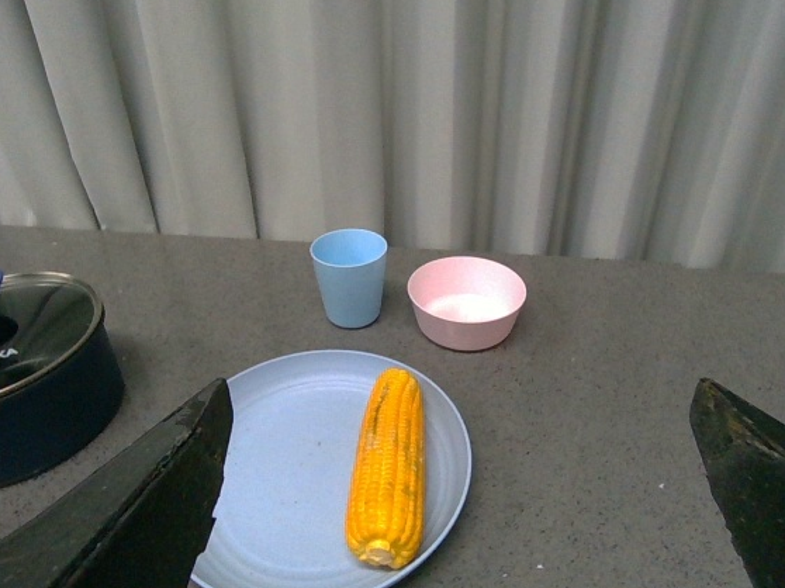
Query: how far do I still have to push forward to be even with the corn at (x=386, y=505)
Use millimeters. Format: JSON
Result: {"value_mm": 148}
Query: What's the sideways correction so the jaws line up with the plate at (x=277, y=545) (millimeters)? Format: JSON Positive means right.
Result: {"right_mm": -91}
Query: How far forward is the plate at (x=277, y=545), measured from the fingertips along where the gripper points (millimeters)? Format: JSON
Result: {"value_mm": 148}
